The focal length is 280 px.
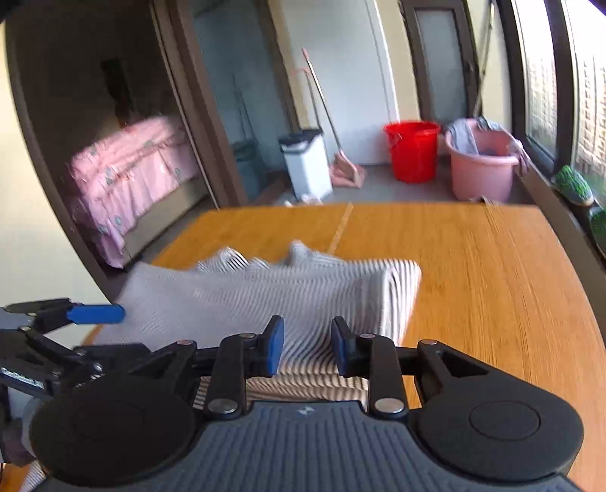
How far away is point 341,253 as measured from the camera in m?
0.295

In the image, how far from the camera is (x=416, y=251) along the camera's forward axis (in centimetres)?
26.9

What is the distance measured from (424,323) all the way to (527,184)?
1.453 m

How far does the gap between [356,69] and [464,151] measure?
0.850 m

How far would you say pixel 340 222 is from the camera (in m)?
0.343

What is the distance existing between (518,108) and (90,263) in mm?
2248

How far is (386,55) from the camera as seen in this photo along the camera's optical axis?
4.512 ft

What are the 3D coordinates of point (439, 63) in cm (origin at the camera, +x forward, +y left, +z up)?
(131.4, -82.8, 121.2)

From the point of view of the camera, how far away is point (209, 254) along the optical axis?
1.152 ft

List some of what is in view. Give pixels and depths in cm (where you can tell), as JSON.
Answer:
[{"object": "striped garment", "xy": [265, 295]}, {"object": "pink bed", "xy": [133, 178], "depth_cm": 133.3}]

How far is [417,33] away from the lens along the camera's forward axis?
1226mm

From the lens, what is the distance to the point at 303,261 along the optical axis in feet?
0.851

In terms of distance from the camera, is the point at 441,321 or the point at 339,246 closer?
the point at 441,321

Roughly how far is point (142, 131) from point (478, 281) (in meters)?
1.681

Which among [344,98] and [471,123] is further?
[344,98]

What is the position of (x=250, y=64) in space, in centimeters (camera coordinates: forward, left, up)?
(156.4, 38.3, 130.4)

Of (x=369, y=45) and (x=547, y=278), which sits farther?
(x=369, y=45)

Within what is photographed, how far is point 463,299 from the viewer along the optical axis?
8.15 inches
